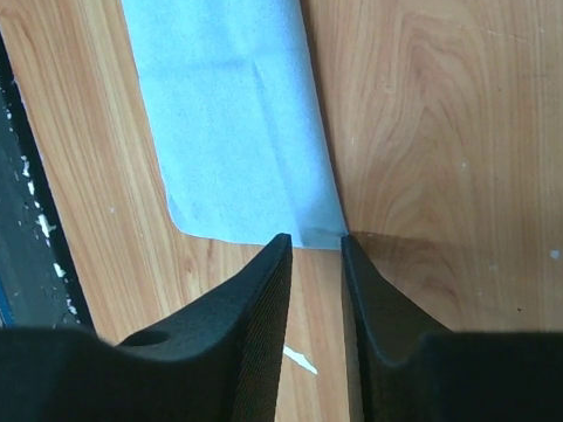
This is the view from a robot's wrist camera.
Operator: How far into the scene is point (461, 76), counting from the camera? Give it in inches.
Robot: The camera is 4.5 inches from point (461, 76).
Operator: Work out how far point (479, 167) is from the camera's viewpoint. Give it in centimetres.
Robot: I'd say 12.0 centimetres.
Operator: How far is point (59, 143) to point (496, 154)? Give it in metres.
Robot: Roughly 0.173 metres in a straight line.
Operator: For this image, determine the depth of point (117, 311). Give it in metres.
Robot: It's 0.237 metres away.
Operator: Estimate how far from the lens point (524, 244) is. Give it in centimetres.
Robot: Somewhere near 12.1 centimetres.
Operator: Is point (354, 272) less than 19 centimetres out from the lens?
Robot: yep
